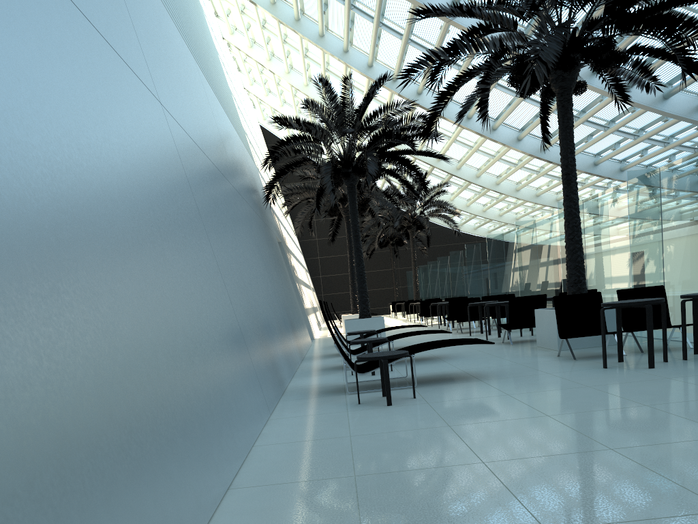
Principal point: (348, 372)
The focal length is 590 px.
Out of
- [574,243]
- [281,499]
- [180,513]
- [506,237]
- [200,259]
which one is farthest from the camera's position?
[506,237]

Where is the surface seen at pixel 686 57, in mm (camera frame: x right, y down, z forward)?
(4534, -4225, 7978)

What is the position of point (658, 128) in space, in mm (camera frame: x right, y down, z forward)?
(8729, -6871, 16744)

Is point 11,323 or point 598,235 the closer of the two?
point 11,323

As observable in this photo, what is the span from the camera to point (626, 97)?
1093 cm

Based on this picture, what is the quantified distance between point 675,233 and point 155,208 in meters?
7.81

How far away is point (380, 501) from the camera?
3249mm

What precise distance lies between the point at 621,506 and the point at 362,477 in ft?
4.95

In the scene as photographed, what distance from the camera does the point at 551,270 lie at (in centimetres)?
1402

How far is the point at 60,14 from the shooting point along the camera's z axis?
139 inches

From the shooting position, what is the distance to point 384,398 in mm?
6599

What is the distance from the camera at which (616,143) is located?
19.4 m

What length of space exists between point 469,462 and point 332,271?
36640mm

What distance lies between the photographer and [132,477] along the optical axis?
242 centimetres

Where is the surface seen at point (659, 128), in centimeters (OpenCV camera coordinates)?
(873, -686, 1671)

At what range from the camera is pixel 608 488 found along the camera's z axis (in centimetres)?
309

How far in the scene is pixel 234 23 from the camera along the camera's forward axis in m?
25.6

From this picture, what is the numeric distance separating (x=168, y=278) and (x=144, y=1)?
192 inches

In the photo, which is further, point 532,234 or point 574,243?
point 532,234

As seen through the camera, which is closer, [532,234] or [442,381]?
[442,381]

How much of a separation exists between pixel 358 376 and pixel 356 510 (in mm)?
5651

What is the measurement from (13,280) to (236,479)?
2.24 metres

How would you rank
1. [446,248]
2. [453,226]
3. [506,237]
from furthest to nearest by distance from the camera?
[446,248], [453,226], [506,237]
